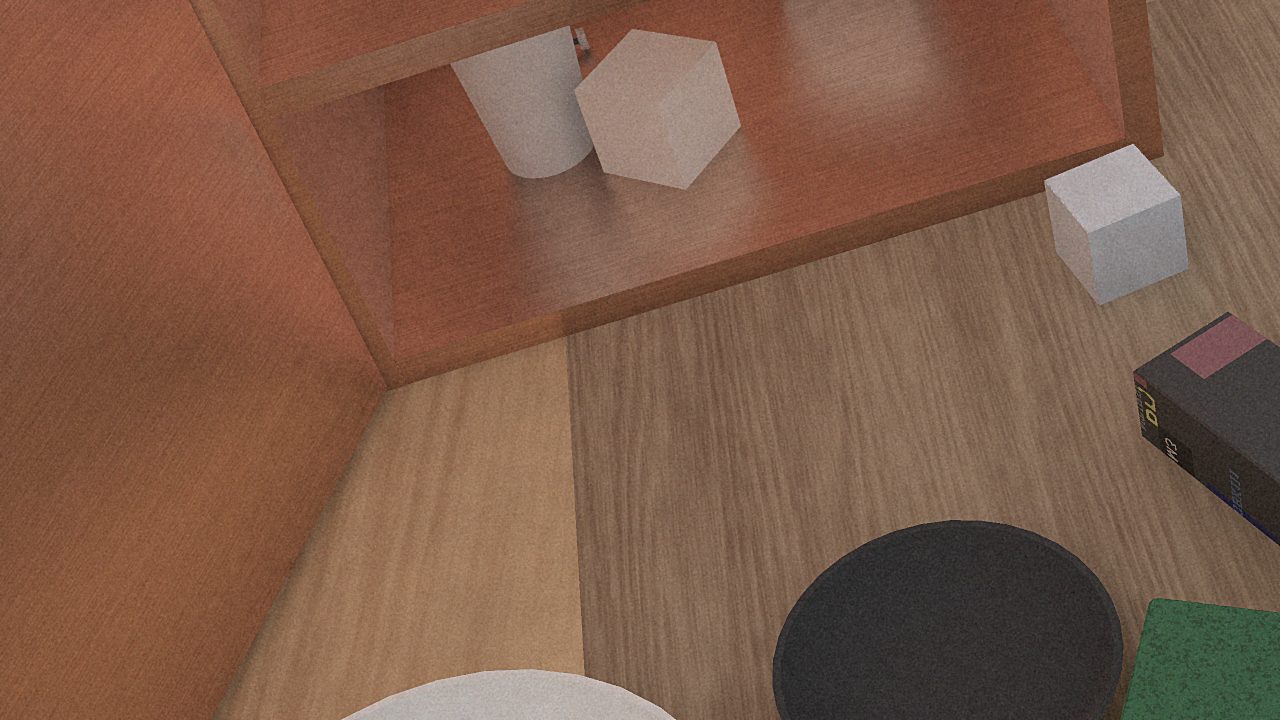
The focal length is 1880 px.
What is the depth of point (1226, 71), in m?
0.865
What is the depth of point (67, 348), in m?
0.664
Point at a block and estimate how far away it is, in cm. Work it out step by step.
Position in the image: (1117, 224)
Endpoints: (1092, 161), (1144, 286)
Span in pixels = √((1144 - 1092)² + (286 - 161)²) = 135 px
Actual span ≈ 5.6 cm
Distance = focal length × actual span / span in pixels = 1880 × 5.6 / 135 = 78.0 cm
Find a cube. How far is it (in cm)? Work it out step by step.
Position in the image: (658, 108)
Endpoints: (633, 29), (681, 188)
Span in pixels = √((681 - 633)² + (188 - 29)²) = 166 px
Actual span ≈ 8.3 cm
Distance = focal length × actual span / span in pixels = 1880 × 8.3 / 166 = 94.0 cm
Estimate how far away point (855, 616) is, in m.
0.681
